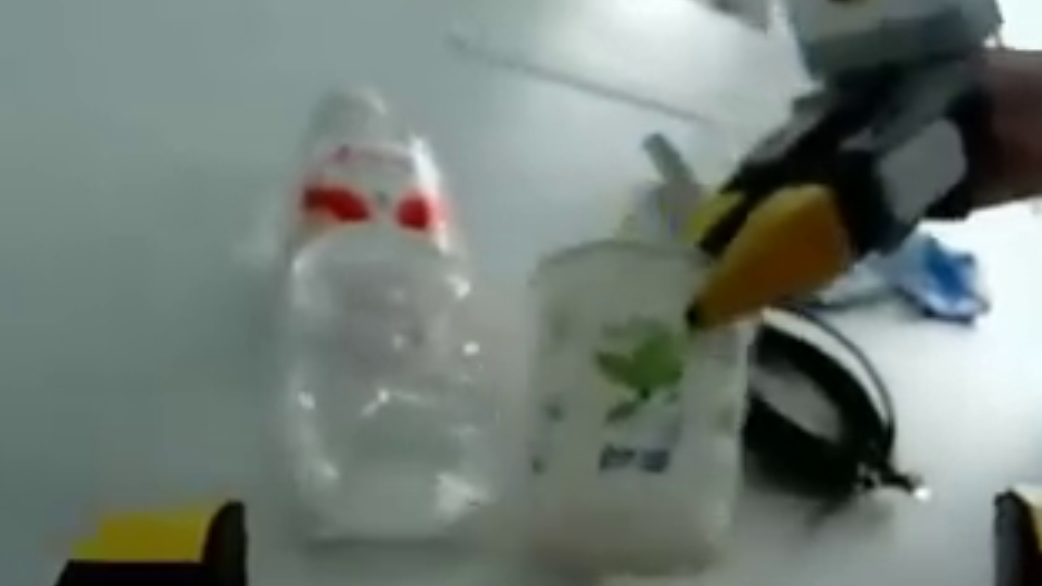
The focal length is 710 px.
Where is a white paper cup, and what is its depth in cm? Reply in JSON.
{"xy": [634, 410], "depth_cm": 17.7}
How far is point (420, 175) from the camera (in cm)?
22.2
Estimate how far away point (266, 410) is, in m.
0.18
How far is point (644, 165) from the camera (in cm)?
47.6
